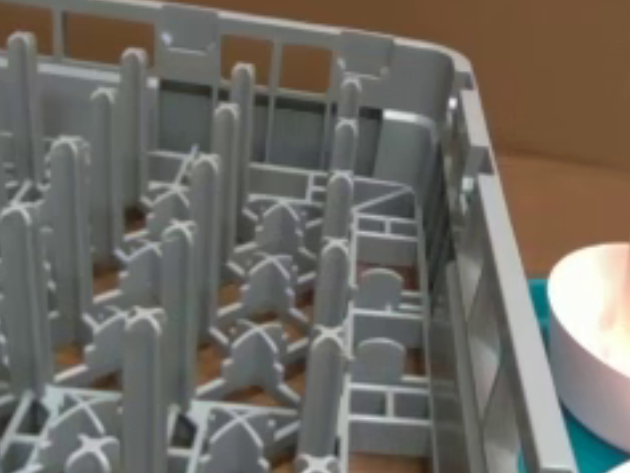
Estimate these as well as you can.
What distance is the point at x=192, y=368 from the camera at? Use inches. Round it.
Approximately 13 in.
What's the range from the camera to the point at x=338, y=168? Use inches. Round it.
Approximately 19 in.
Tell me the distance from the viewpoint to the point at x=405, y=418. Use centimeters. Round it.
Approximately 34 cm.
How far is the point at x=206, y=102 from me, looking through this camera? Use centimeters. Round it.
Approximately 50 cm.
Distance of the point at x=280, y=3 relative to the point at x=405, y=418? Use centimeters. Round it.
Approximately 34 cm.
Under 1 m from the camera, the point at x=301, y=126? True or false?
True.
